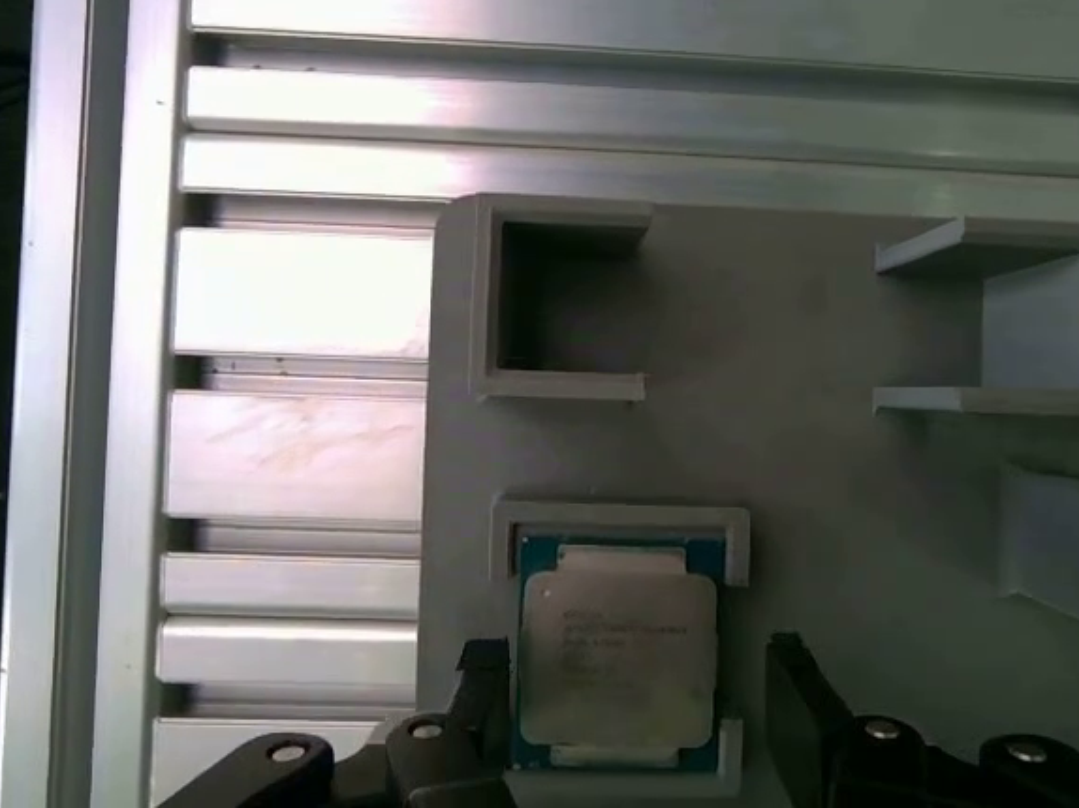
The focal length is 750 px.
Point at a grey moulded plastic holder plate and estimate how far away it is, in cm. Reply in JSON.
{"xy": [1044, 280], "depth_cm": 16.1}
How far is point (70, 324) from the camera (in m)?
0.179
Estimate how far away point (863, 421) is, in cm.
18.2
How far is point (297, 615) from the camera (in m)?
0.183
